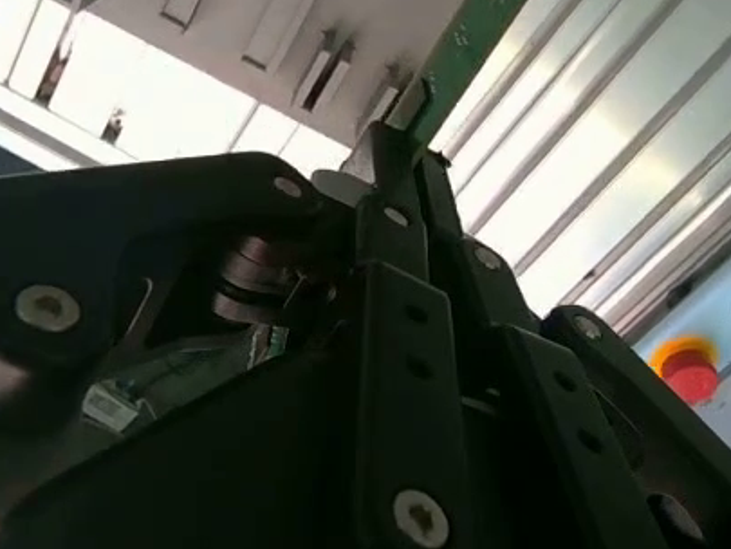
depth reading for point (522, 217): 16 inches
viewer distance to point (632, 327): 18 inches
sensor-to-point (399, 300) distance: 4 inches
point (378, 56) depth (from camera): 14 inches
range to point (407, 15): 13 inches
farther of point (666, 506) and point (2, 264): point (666, 506)
